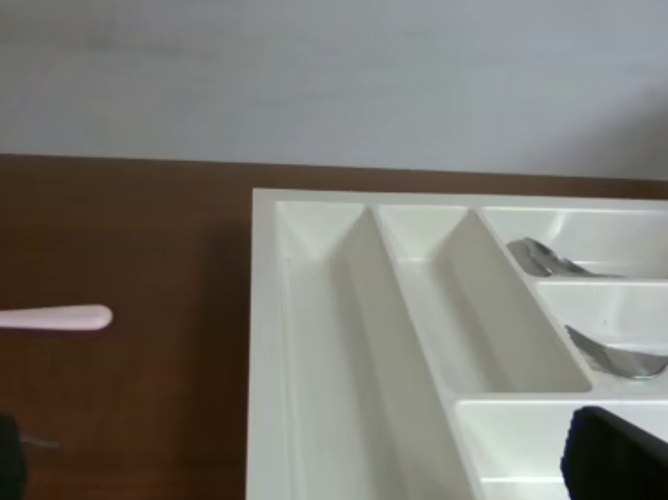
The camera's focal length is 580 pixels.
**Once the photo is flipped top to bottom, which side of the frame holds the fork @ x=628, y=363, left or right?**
right

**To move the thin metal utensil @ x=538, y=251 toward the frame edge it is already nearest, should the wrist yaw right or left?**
left

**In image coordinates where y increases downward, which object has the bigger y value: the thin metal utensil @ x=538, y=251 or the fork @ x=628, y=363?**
the fork

